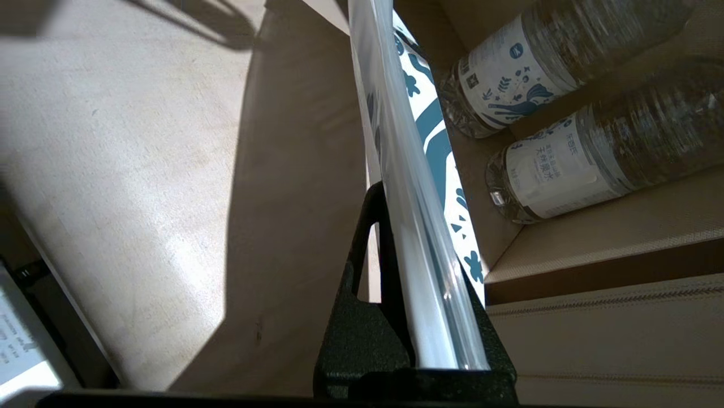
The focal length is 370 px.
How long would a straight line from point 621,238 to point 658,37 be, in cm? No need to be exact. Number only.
12
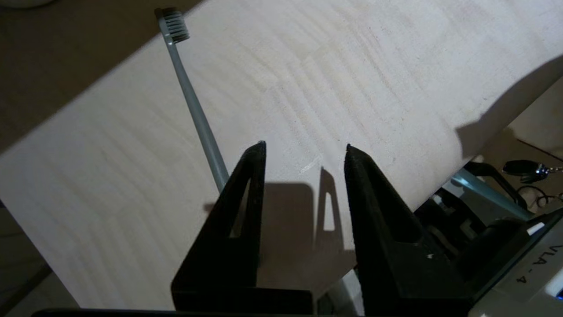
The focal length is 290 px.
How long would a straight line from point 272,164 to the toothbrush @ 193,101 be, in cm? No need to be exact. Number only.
7
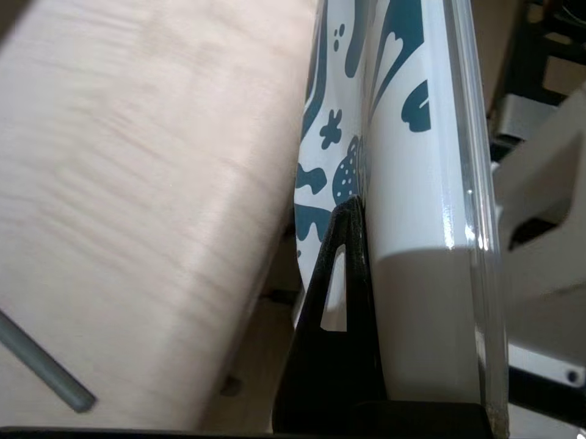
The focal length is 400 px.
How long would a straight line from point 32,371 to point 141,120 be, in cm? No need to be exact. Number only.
16
